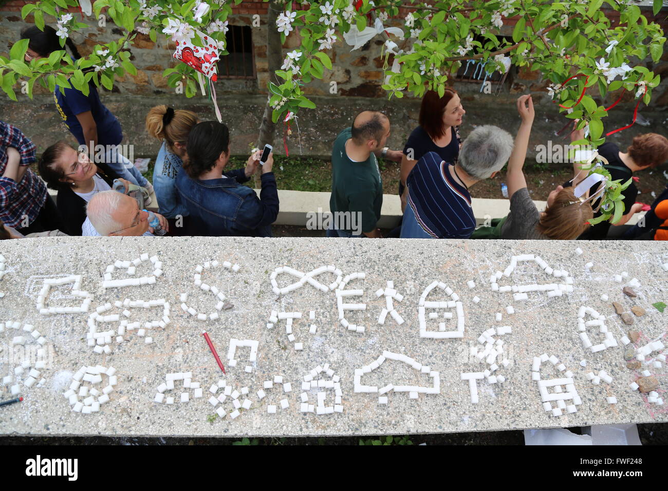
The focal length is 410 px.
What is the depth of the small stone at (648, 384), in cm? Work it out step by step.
Opposite edges: (635, 382), (658, 382)
Real span parallel to the image plane ≈ 10.5 cm
Apparent span = 658 - 635 = 23 px
Depth = focal length · real span / apparent span = 410 · 10.5 / 23 = 187.2 cm
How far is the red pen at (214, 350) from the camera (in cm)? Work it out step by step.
Opposite edges: (203, 331), (225, 374)
Real span parallel to the image plane ≈ 21.6 cm
Apparent span = √((225 - 203)² + (374 - 331)²) = 48 px
Depth = focal length · real span / apparent span = 410 · 21.6 / 48 = 184.5 cm
